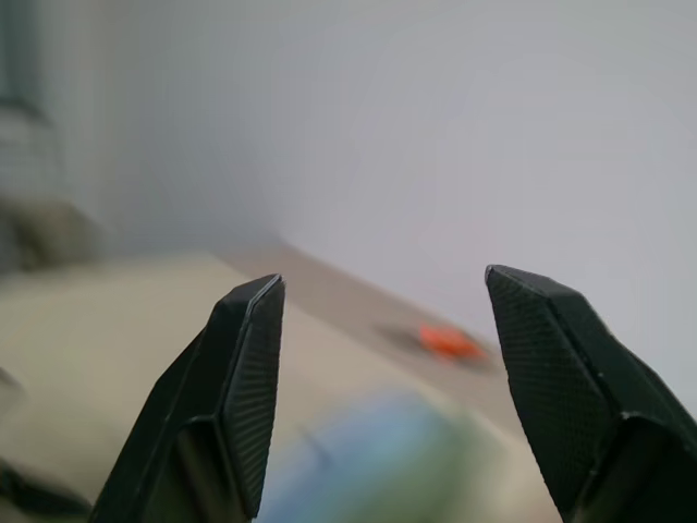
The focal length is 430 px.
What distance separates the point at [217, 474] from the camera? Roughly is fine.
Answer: 62 mm.
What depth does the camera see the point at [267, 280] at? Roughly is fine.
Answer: 95 mm.
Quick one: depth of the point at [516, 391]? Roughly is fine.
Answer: 89 mm.
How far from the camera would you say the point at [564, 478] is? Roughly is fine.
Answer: 70 mm.
